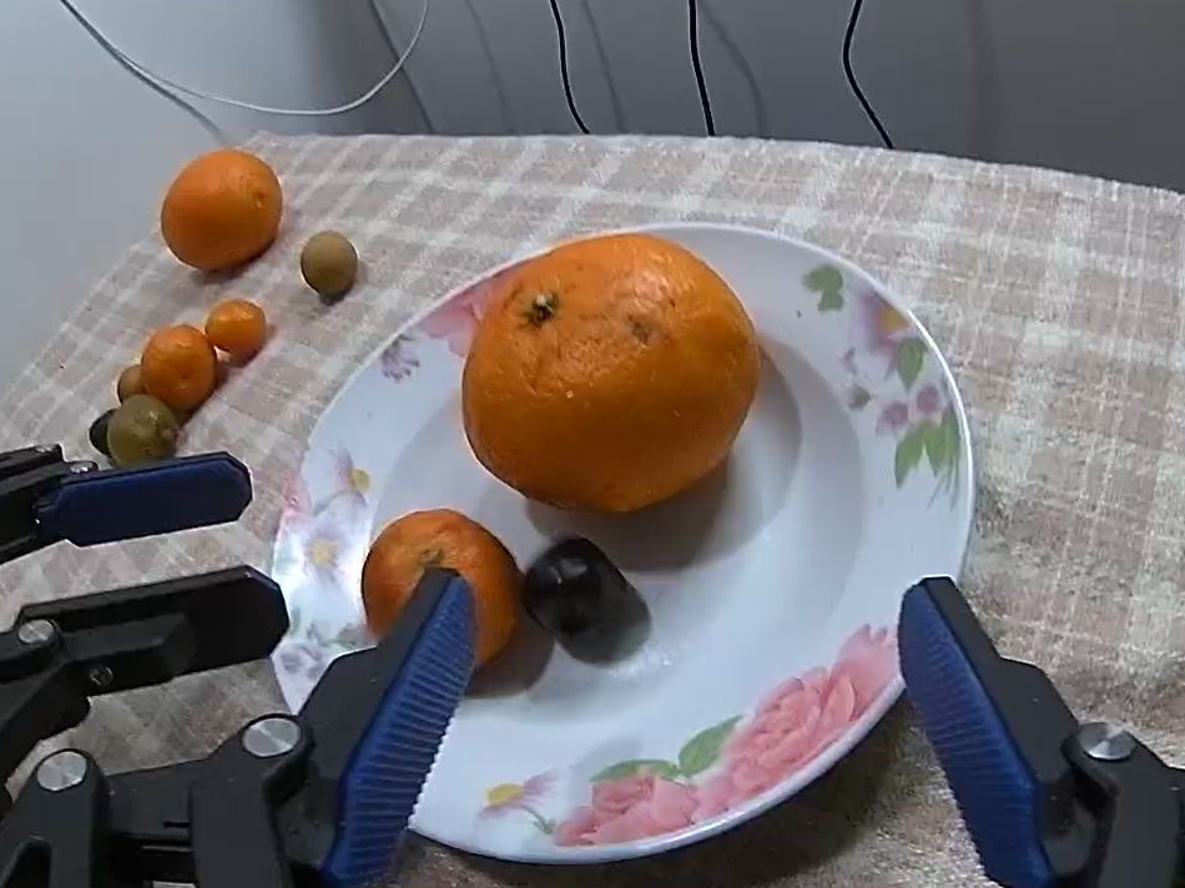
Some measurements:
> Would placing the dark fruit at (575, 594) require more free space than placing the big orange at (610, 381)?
no
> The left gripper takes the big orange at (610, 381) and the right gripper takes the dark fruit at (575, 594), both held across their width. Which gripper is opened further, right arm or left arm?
left arm
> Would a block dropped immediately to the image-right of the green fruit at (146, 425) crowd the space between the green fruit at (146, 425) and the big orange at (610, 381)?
yes
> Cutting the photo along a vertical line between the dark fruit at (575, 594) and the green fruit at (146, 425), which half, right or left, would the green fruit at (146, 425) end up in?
left
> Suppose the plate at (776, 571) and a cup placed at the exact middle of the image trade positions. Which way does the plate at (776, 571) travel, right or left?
left
